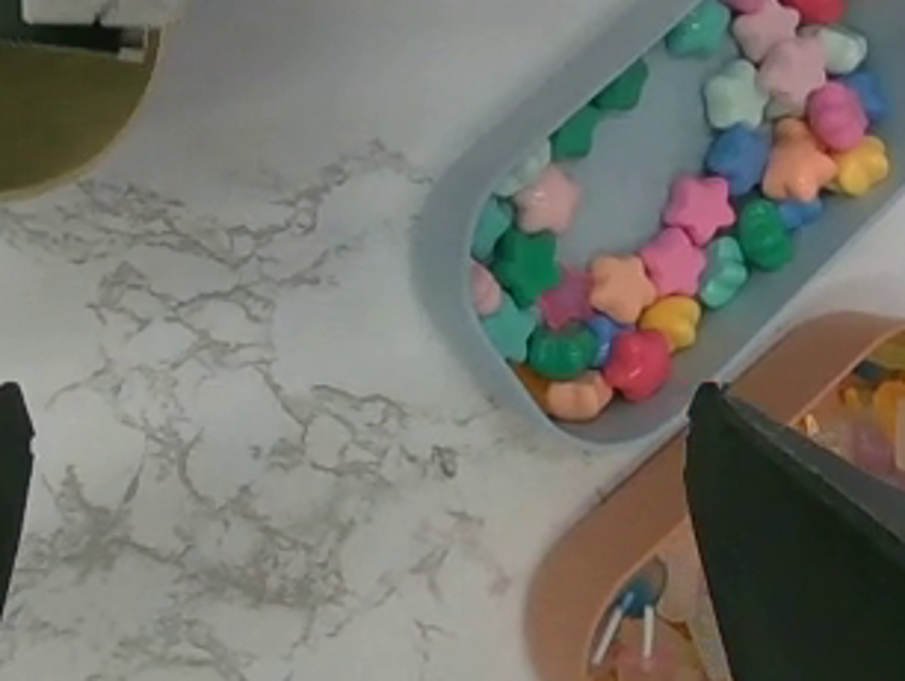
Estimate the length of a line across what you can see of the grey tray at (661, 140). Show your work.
Physical span ≈ 10.8 cm
Opposite edges: (583, 51), (800, 290)
Span in pixels = √((800 − 583)² + (290 − 51)²) = 323 px
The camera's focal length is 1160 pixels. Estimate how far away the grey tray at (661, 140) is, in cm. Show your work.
Depth = focal length × physical span / span in pixels = 1160 × 10.8 / 323 = 38.8 cm
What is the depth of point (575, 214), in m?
0.38
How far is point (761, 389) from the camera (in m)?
0.40
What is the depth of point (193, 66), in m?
0.34
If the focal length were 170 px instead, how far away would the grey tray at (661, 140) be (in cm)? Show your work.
Depth = focal length × physical span / span in pixels = 170 × 10.8 / 323 = 5.7 cm
